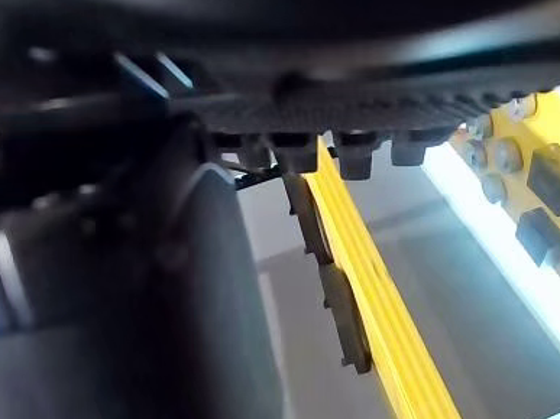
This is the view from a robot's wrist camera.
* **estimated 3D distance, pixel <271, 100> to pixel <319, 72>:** 1 cm
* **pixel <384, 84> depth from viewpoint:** 6 cm
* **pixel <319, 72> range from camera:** 6 cm
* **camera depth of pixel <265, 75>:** 6 cm
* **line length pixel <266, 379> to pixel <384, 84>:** 5 cm
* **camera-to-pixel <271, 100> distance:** 7 cm
